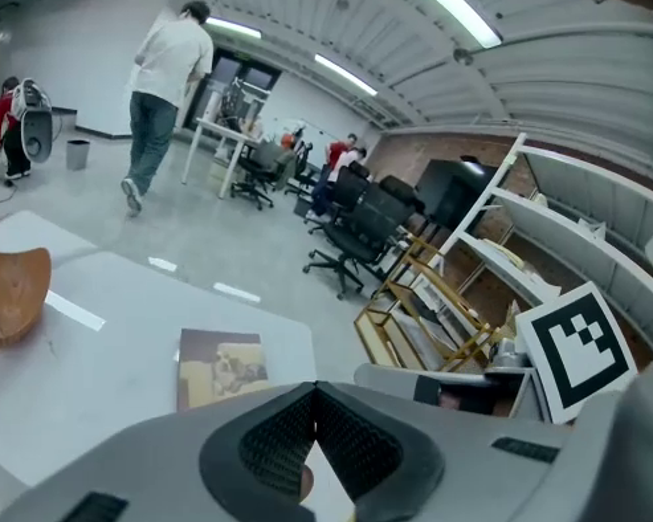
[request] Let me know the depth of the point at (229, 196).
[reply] The camera is 88.3 in from the point at (229, 196).
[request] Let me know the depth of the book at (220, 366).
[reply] The camera is 11.4 in from the book at (220, 366).
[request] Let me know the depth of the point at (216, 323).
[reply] The camera is 15.3 in from the point at (216, 323).
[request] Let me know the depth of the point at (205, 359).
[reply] The camera is 11.2 in from the point at (205, 359).
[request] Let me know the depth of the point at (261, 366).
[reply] The camera is 13.2 in from the point at (261, 366).
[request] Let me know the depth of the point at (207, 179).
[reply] The camera is 92.1 in from the point at (207, 179).
